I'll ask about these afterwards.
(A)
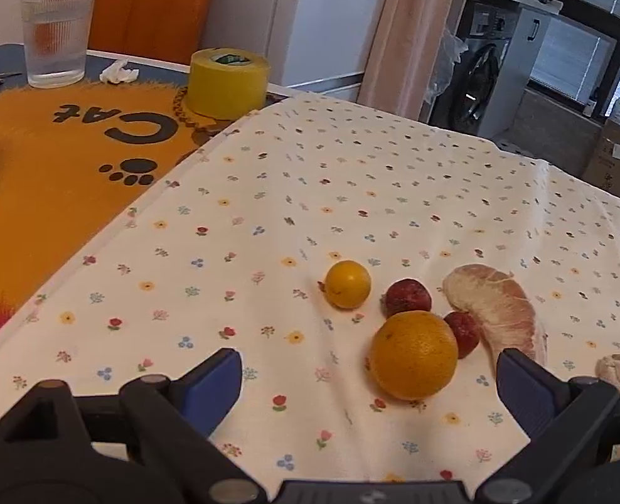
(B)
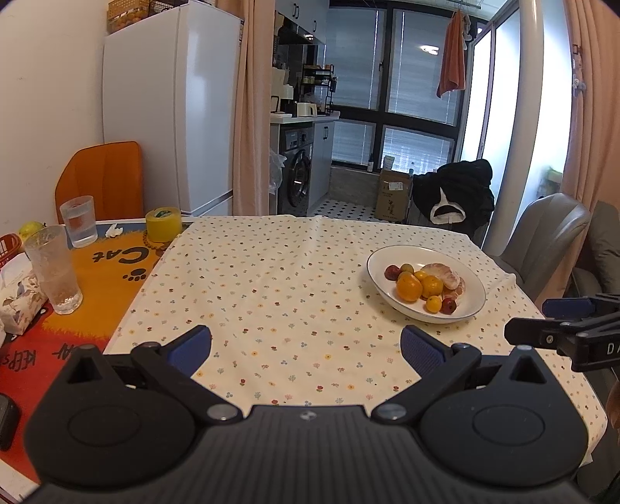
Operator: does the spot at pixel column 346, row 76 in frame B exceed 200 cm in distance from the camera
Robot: Yes.
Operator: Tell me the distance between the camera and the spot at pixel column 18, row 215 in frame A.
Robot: It's roughly 26.6 cm from the lens.
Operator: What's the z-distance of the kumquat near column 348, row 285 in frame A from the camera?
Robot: 24.5 cm, roughly.
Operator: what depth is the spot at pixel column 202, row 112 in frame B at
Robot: Close to 94.4 cm.
